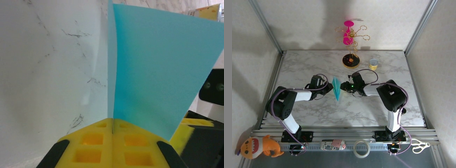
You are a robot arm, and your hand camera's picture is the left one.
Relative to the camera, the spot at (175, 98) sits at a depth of 105 millimeters.
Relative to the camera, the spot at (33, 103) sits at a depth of 89 millimeters.
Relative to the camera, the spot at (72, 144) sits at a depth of 60 millimeters.
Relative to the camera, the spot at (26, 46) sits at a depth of 82 millimeters.
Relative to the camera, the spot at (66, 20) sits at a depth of 100 millimeters.
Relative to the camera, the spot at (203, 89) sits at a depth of 180 millimeters.
